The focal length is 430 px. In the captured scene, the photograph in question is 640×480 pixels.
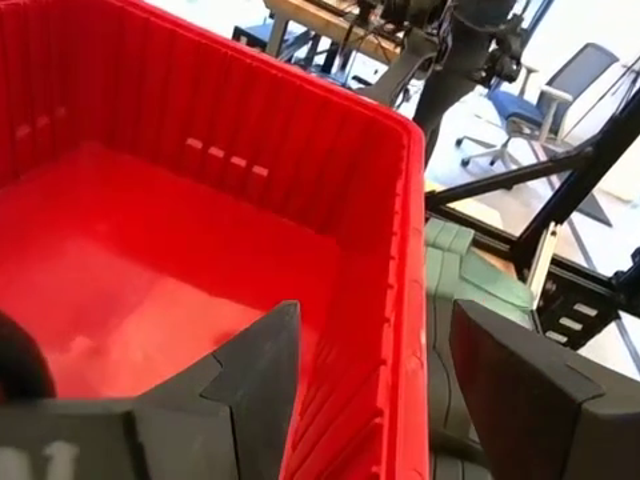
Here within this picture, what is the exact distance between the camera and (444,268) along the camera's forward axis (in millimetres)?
596

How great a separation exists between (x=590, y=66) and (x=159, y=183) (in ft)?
11.587

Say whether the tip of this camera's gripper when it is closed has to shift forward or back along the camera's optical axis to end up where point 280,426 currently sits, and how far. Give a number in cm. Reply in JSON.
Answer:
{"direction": "back", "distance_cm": 2.6}

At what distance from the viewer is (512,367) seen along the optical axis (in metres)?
0.073

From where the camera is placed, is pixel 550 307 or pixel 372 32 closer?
pixel 550 307

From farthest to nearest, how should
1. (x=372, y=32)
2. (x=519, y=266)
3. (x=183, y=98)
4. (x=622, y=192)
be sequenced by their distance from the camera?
1. (x=622, y=192)
2. (x=372, y=32)
3. (x=519, y=266)
4. (x=183, y=98)

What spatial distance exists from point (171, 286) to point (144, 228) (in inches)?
3.67

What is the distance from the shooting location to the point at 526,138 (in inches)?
131.56

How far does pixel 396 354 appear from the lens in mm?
238

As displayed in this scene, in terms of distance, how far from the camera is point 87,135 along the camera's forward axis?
1.953ft

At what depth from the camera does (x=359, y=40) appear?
5.659 feet

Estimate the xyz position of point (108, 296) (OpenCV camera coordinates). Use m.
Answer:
(-0.210, 0.057, 0.438)

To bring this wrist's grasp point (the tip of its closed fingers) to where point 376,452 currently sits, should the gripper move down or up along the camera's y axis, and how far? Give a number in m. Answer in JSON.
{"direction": "down", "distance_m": 0.078}

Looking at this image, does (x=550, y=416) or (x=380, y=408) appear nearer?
(x=550, y=416)

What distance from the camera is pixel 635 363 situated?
2.265m

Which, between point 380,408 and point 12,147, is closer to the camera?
point 380,408

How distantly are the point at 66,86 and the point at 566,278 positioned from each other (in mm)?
845

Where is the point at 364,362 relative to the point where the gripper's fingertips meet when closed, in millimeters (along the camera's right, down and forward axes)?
(13, 56, 157)

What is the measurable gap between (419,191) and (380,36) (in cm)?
153.9

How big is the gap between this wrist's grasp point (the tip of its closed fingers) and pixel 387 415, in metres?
0.122

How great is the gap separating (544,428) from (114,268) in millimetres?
474

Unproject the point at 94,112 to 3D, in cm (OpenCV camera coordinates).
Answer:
(-29.7, -16.7, 57.9)

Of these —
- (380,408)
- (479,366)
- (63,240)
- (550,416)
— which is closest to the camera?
(550,416)

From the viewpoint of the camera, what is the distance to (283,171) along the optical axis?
1.941 ft

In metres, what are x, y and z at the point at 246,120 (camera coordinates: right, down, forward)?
(-0.095, -0.154, 0.563)

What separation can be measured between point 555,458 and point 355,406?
0.197 m

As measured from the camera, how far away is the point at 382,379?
0.226m
